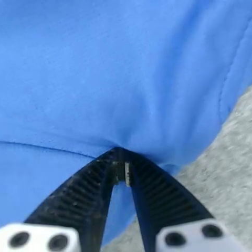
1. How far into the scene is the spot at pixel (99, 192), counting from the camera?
I'd estimate 98 mm.
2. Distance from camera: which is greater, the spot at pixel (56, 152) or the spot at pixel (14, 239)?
I think the spot at pixel (56, 152).
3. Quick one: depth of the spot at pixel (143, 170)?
Roughly 110 mm.
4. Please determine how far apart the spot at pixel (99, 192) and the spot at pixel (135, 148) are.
About 34 mm apart.
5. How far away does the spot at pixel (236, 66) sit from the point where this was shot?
That's 105 mm.
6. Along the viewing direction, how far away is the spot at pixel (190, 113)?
Roughly 113 mm.
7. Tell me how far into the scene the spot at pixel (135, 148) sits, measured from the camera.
Looks like 123 mm.
